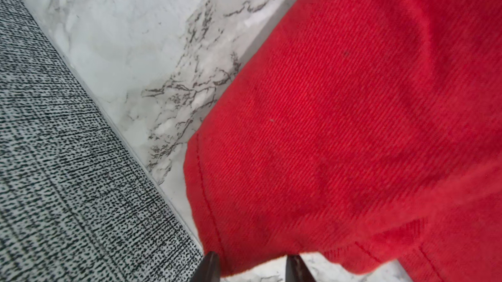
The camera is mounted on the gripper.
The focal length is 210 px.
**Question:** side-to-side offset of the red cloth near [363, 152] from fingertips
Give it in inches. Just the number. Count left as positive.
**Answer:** -2.0

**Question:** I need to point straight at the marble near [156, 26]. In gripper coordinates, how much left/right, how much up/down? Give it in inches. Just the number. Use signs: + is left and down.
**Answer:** (+2.4, -3.6)

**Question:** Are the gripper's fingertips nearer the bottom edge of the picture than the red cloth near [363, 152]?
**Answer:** yes

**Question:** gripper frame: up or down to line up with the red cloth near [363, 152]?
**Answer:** up

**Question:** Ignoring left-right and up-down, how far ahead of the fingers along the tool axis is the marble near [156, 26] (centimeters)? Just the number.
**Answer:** 9.0

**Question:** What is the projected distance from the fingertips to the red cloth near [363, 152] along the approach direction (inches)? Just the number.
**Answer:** 0.8

